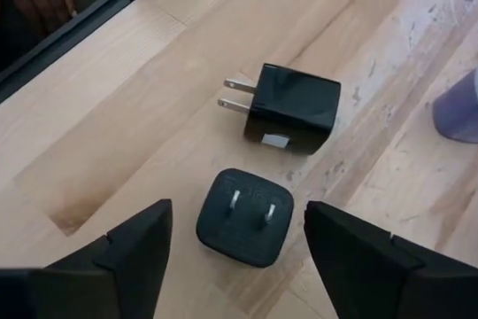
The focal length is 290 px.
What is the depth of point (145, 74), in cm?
17.4
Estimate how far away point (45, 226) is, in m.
0.143
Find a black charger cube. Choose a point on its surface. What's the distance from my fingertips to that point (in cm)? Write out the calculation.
Where the fingertips would meet: at (236, 211), depth ≈ 10.9 cm
Black charger cube: at (291, 112), depth ≈ 12.8 cm
Ahead = object depth − fingertip depth = 12.8 − 10.9 = 1.9 cm
Right of the fingertips ≈ 2.6 cm
Down from the fingertips ≈ -4.1 cm
Straight-line distance = √(ahead² + right² + down²) = √(1.9² + 2.6² + (-4.1)²) = 5.2 cm
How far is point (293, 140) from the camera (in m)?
0.140
